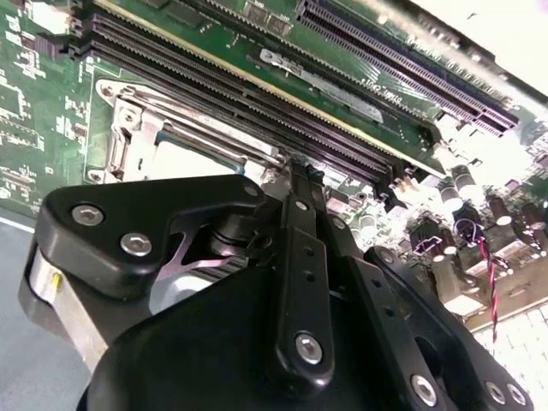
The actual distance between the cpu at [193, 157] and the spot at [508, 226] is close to 15.3 cm.
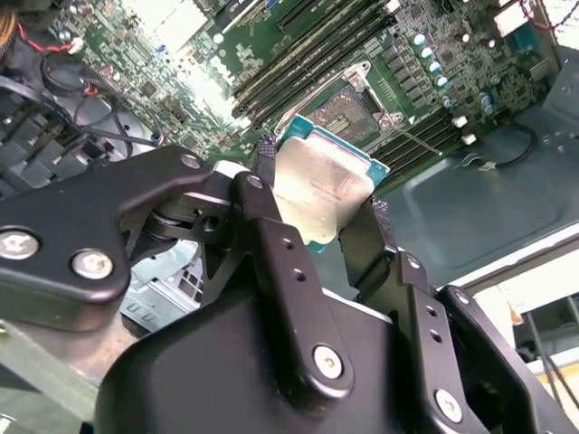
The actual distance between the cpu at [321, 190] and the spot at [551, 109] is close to 22.5 cm.
